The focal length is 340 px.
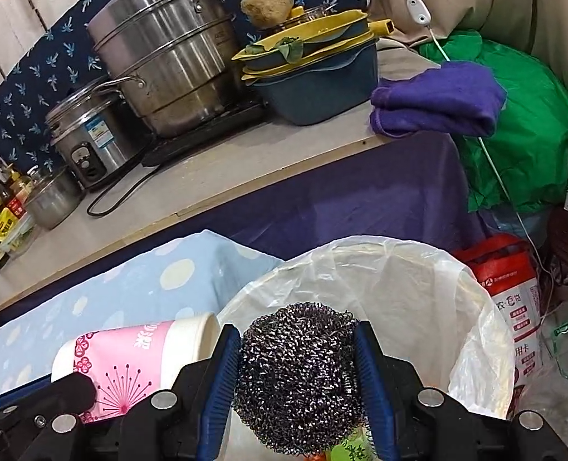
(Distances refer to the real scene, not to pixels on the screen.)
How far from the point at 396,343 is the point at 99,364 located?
11.63 inches

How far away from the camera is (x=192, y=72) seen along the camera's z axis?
0.582 m

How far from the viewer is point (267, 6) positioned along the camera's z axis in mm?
599

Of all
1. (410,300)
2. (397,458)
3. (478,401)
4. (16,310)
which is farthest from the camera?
(16,310)

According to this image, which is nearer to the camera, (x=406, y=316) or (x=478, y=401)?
(x=478, y=401)

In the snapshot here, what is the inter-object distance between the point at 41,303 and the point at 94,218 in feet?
0.714

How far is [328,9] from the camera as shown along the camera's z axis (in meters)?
0.630

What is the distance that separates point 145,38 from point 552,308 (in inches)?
49.13

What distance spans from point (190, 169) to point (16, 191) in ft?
2.797

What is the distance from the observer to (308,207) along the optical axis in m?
0.602

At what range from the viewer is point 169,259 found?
46.2 cm

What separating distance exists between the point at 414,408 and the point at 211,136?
25.18 inches

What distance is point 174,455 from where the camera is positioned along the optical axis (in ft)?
0.202

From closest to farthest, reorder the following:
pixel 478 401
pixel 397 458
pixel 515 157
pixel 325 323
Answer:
pixel 397 458 < pixel 325 323 < pixel 478 401 < pixel 515 157

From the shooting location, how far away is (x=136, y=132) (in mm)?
826

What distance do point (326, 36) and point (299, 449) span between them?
47.7 centimetres

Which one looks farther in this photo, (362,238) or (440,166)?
(440,166)

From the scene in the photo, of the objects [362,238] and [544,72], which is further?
[544,72]

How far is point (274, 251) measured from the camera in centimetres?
64.9

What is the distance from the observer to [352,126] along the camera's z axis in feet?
1.538

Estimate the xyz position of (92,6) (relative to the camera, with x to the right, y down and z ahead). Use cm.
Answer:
(-56.8, -66.4, 74.0)

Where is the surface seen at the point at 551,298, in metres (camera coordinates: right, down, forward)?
(0.795, 0.191, 0.788)

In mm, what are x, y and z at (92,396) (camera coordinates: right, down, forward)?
(-90, 76, 129)
